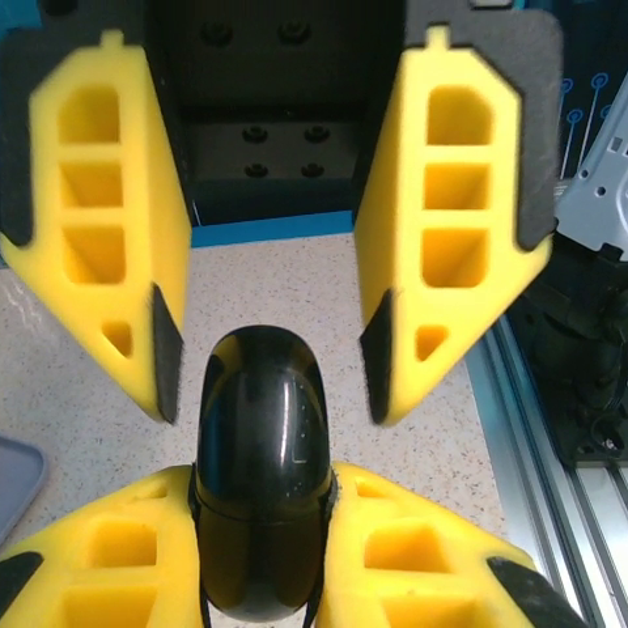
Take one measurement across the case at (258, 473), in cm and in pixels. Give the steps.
Actual span ≈ 1.9 cm
Endpoints: (194, 479), (330, 467)
Span in pixels = √((330 - 194)² + (479 - 467)²) = 137 px
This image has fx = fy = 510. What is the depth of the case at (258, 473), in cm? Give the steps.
Distance from the camera = focal length · actual span / span in pixels = 510 · 1.9 / 137 = 7.1 cm
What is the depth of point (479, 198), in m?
0.085
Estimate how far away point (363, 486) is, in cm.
7.8
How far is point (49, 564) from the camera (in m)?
0.059
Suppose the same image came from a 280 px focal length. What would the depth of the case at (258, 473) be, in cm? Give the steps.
Distance from the camera = focal length · actual span / span in pixels = 280 · 1.9 / 137 = 3.9 cm
